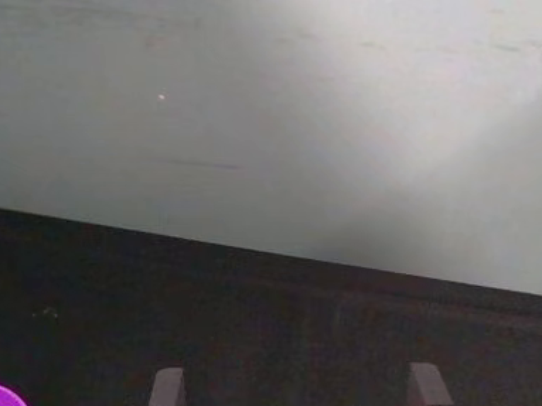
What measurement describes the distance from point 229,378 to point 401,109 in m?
0.450

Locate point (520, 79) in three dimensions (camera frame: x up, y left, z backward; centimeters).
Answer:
(14.1, -28.4, -63.3)

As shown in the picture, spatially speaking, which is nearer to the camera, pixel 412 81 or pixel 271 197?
pixel 412 81

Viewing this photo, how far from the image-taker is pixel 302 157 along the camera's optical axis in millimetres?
734

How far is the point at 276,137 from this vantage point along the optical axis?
72.9 cm

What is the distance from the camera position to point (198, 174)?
0.776m

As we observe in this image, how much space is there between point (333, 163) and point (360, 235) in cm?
11.0

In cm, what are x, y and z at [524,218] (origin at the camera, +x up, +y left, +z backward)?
(-1.9, -31.6, -70.2)

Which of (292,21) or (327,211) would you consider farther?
(327,211)

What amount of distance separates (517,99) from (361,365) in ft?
1.430

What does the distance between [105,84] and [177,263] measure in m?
0.412

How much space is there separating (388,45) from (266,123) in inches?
7.12

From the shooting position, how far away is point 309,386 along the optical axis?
32.5 cm

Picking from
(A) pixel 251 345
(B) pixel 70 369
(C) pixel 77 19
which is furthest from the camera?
(C) pixel 77 19

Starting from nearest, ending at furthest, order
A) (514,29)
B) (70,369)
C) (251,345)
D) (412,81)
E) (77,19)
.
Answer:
(70,369), (251,345), (514,29), (412,81), (77,19)

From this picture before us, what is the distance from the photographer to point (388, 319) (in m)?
0.385

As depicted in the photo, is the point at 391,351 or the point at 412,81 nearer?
the point at 391,351

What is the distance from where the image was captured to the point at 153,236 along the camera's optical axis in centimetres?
46.2

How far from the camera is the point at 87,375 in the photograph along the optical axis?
32.4cm

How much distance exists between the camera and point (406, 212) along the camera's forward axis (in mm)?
734

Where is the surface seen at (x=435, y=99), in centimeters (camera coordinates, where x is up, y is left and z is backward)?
(12.4, -19.6, -66.4)

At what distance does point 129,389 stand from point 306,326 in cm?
12.1

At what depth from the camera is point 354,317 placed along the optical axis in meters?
0.385
